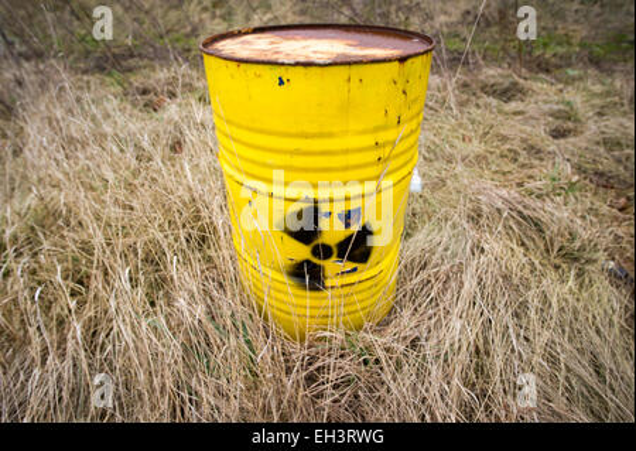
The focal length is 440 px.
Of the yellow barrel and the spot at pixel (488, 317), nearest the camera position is the yellow barrel.
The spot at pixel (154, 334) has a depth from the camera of 153 cm.
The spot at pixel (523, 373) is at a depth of 151 cm.
